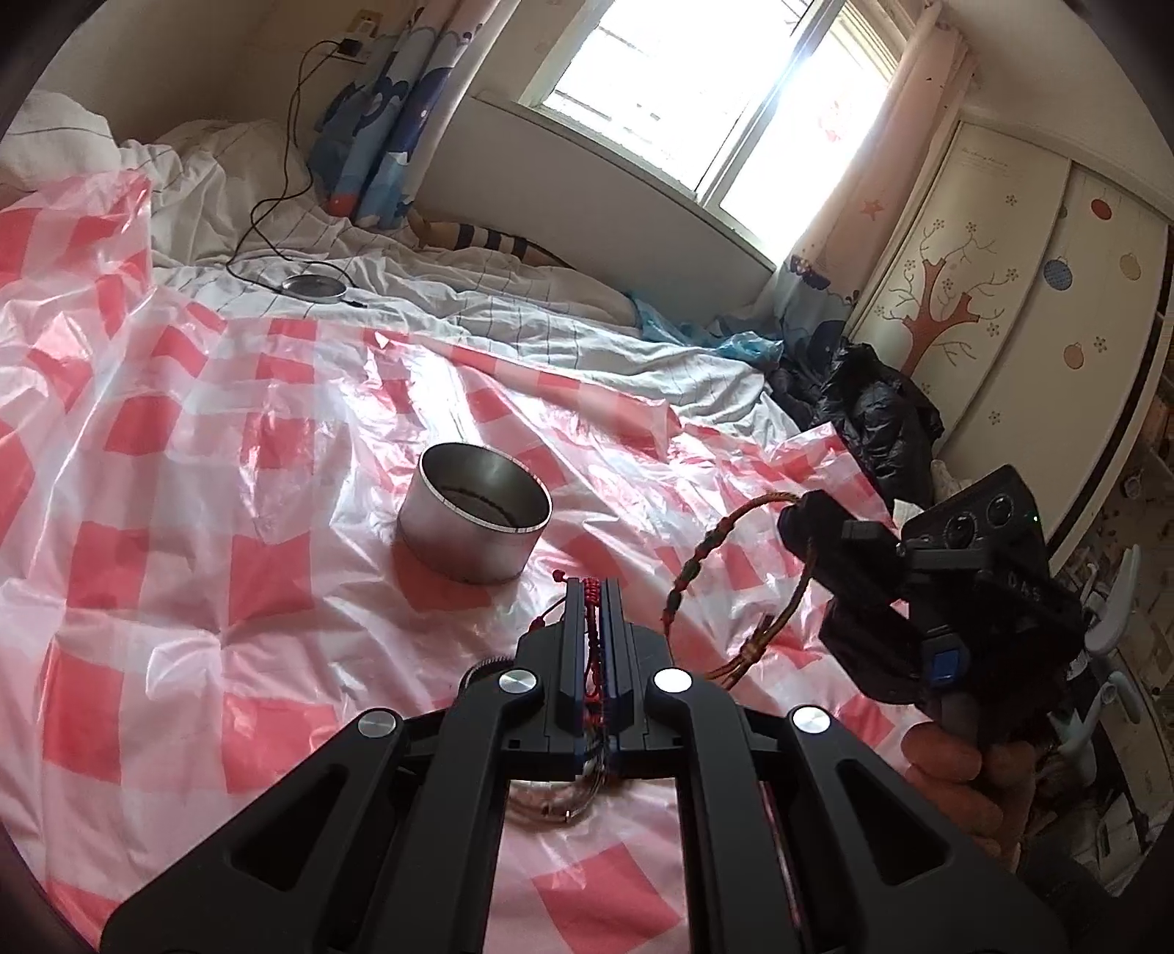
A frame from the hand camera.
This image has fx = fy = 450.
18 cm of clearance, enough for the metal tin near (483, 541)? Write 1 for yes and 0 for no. 1
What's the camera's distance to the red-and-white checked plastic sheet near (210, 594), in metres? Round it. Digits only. 0.17
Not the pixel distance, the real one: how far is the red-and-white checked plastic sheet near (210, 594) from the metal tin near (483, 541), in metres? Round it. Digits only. 0.17
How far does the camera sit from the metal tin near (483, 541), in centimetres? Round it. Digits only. 27
